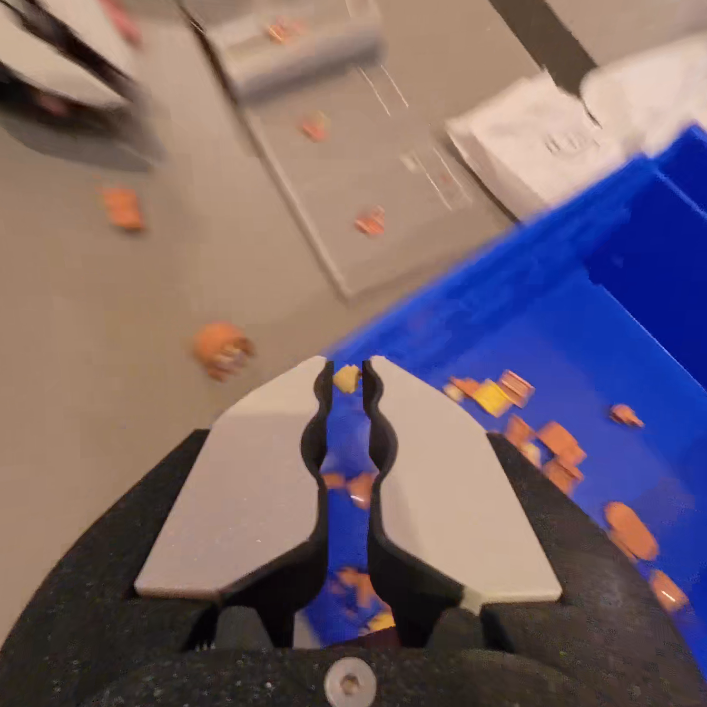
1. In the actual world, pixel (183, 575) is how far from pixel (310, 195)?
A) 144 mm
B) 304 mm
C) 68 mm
B) 304 mm
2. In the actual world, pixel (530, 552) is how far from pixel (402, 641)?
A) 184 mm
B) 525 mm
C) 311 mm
A) 184 mm
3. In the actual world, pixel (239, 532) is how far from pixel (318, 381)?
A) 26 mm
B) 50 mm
B) 50 mm
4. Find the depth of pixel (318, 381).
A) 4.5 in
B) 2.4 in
A) 4.5 in
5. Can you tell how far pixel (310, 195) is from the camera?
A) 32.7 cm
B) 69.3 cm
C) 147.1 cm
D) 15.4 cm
A) 32.7 cm
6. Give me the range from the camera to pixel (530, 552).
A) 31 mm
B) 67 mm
B) 67 mm
